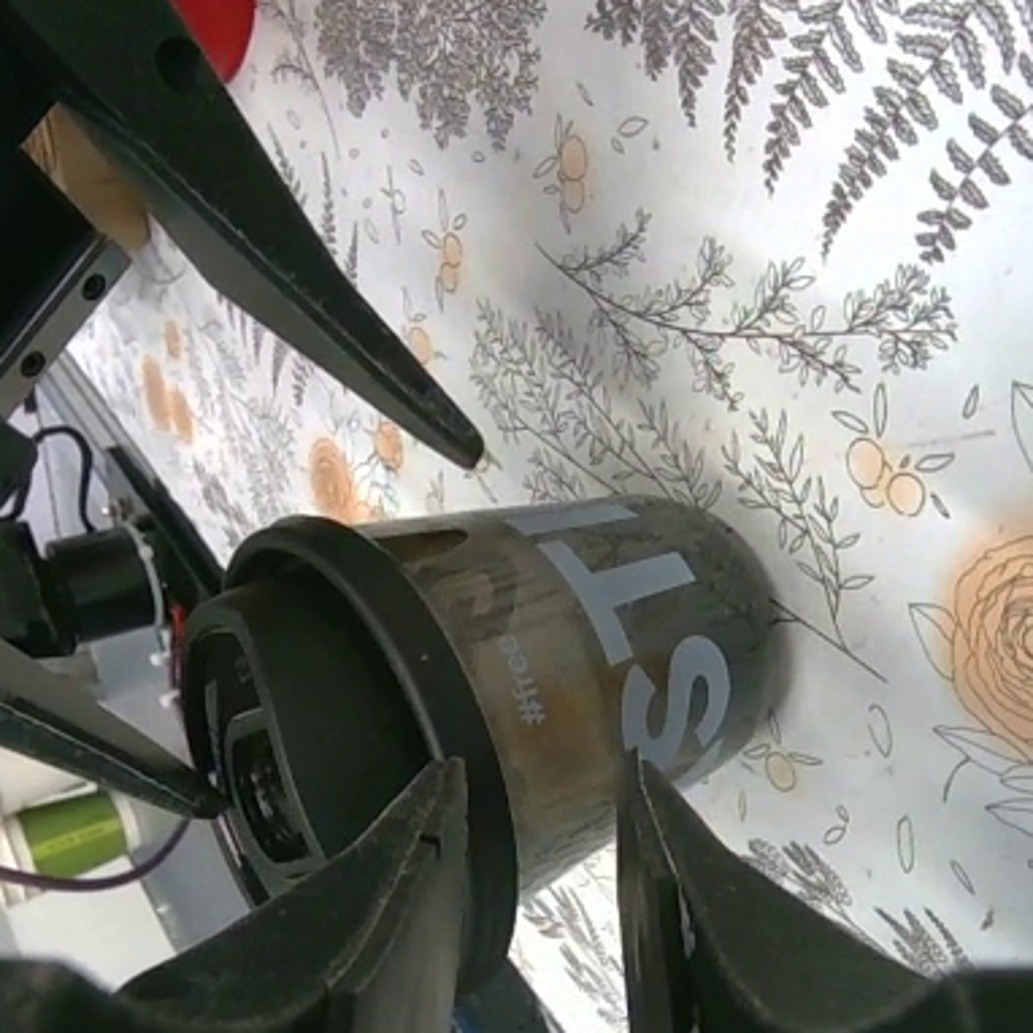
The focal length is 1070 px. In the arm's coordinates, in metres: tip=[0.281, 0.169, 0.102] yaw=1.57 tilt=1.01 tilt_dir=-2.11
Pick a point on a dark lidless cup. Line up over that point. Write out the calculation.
Dark lidless cup: at (531, 647)
Spot straight below the gripper: (940, 631)
Gap right in the picture ≈ -0.029 m
Gap up in the picture ≈ 0.005 m
Picture right, in the arm's axes = (cos(yaw), sin(yaw)) = (cos(1.57), sin(1.57)) = (0.001, 1.000)
Picture up, in the arm's axes = (-sin(yaw), cos(yaw)) = (-1.000, 0.001)
Move = gap right × picture right + gap up × picture up = -0.029 × (0.001, 1.000) + 0.005 × (-1.000, 0.001) = (-0.005, -0.029) m
New position = tip + move = (0.281, 0.169) + (-0.005, -0.029) = (0.276, 0.140) m
Distance to move = √((-0.005)² + (-0.029)²) = 0.029 m
Lined up to begin with (within 0.02 m)? 0.029 ≥ 0.02, so no
